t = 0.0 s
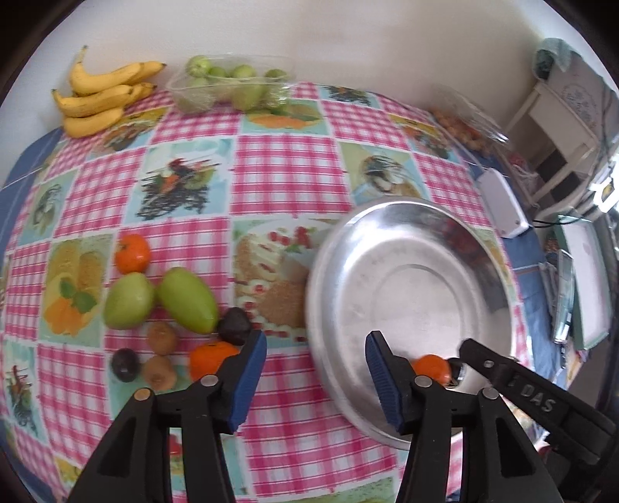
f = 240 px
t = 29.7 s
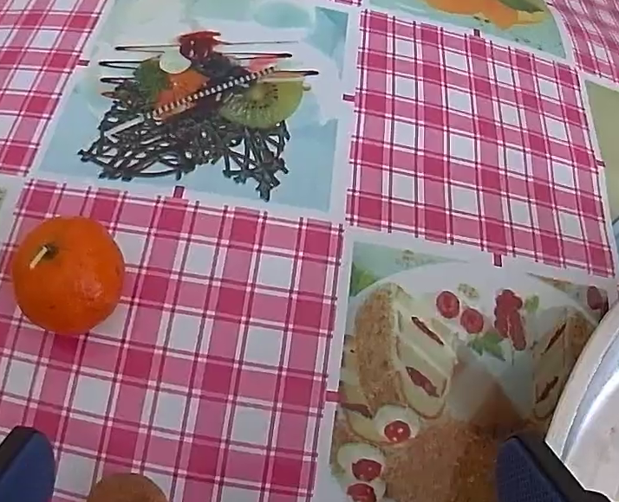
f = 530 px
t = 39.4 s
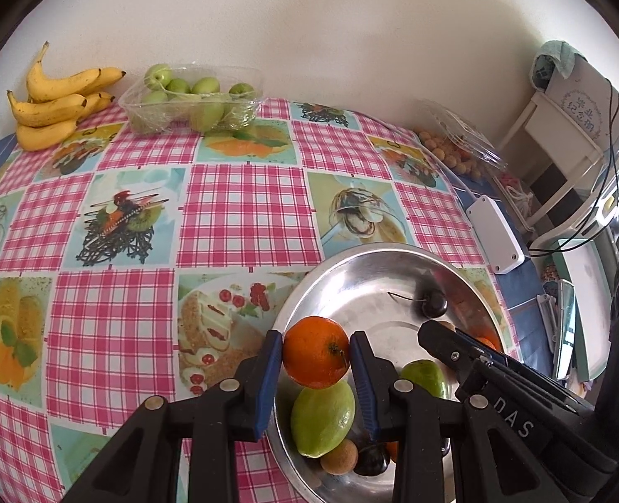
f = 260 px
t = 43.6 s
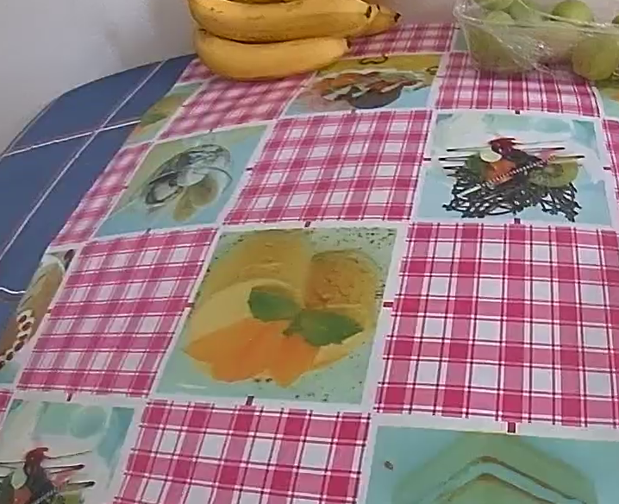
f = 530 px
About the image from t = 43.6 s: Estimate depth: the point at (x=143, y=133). 19.6 inches.
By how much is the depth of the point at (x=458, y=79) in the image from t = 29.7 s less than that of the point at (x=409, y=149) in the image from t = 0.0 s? 2.7 inches.
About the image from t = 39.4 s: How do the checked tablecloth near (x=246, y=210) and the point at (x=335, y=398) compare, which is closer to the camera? The point at (x=335, y=398).
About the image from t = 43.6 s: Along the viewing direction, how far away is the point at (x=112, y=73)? 27.1 inches.
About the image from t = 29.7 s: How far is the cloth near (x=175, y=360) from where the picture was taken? 6.5 inches.
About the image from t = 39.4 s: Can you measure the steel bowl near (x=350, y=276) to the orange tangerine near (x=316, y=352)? 3.8 inches.
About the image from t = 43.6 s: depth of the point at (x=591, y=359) 8.5 inches.
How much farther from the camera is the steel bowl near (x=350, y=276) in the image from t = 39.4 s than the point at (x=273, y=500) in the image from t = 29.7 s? 2.0 inches.
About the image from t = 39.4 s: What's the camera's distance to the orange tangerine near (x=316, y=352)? 4.5 inches.
